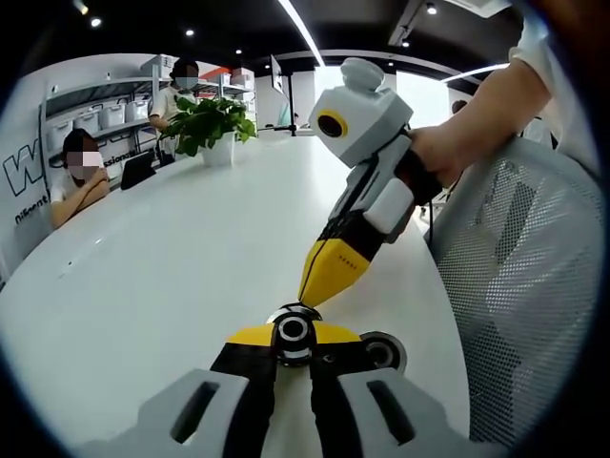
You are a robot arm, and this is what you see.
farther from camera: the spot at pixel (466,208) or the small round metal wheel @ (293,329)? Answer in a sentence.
Given the spot at pixel (466,208) and the small round metal wheel @ (293,329), the farther one from the lens is the spot at pixel (466,208).
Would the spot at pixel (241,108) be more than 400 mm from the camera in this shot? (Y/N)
Y.
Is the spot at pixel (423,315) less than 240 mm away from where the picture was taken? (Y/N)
Y.
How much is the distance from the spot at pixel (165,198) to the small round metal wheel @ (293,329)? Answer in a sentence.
The segment joining the spot at pixel (165,198) and the small round metal wheel @ (293,329) has a length of 485 mm.
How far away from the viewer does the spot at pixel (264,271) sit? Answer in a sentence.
Along the camera's viewing axis, the spot at pixel (264,271) is 200 mm out.
